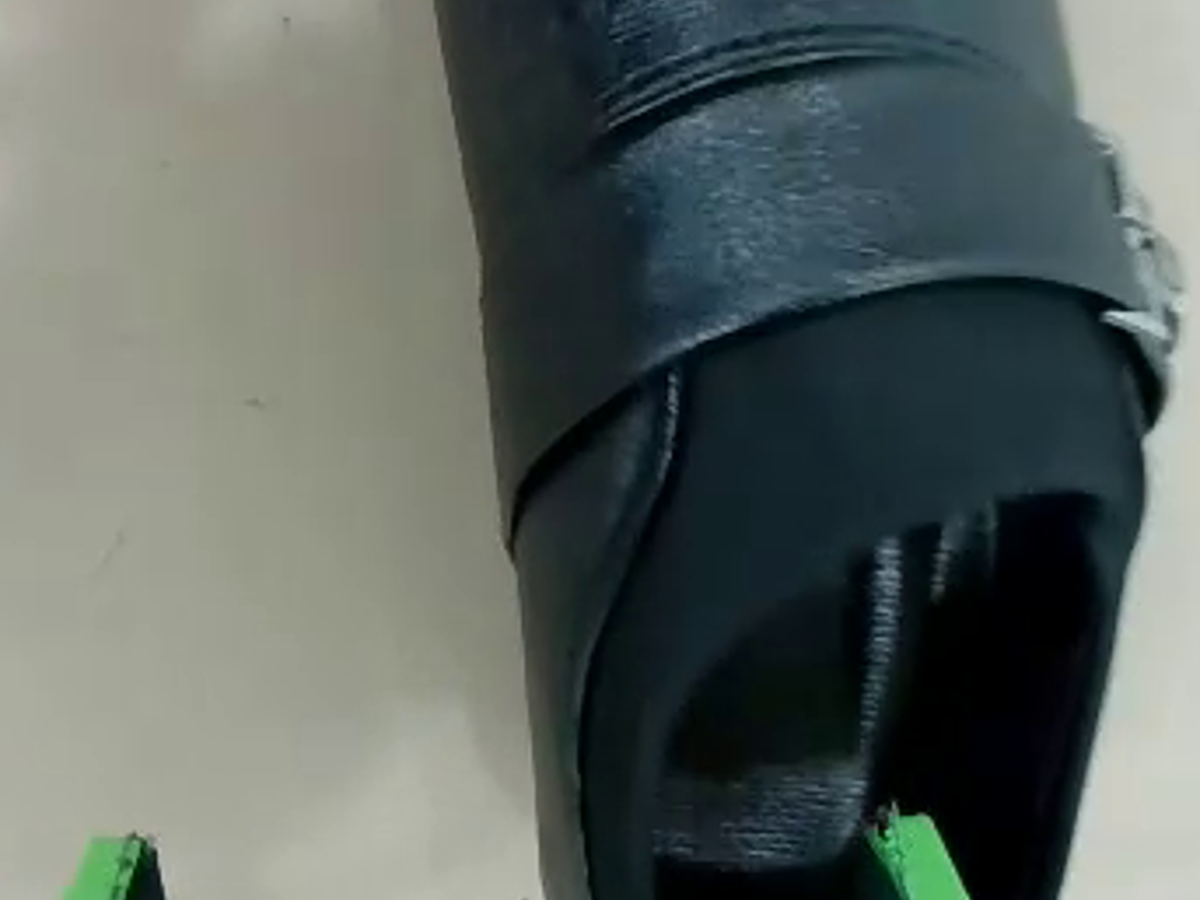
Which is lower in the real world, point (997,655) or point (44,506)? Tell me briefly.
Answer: It's point (44,506).
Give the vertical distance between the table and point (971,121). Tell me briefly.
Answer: It's 0.077m up.
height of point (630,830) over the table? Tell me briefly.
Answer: It's 0.086m up.
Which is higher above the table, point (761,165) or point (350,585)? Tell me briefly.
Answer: Point (761,165) is higher.
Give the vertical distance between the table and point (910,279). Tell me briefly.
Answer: Its height is 0.086m.
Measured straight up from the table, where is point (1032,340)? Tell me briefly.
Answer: It's 0.089m up.
